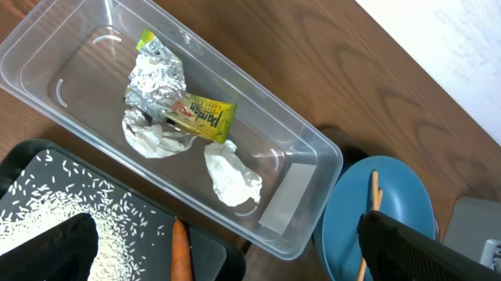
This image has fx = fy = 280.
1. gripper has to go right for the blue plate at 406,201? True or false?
True
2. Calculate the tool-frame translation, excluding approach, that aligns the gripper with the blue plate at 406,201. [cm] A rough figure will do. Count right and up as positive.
(28, -22)
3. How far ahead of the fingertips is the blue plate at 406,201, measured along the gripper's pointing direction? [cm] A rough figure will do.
26
